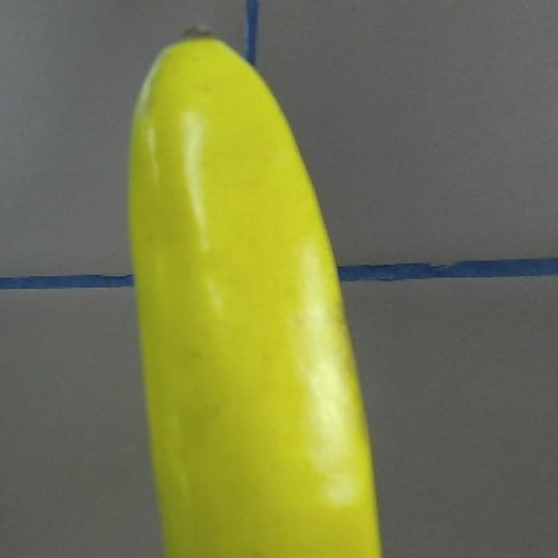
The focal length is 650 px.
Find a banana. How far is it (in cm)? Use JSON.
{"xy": [259, 435], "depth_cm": 10.9}
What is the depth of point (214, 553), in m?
0.112
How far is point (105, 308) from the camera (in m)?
0.477
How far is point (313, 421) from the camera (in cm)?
11.1
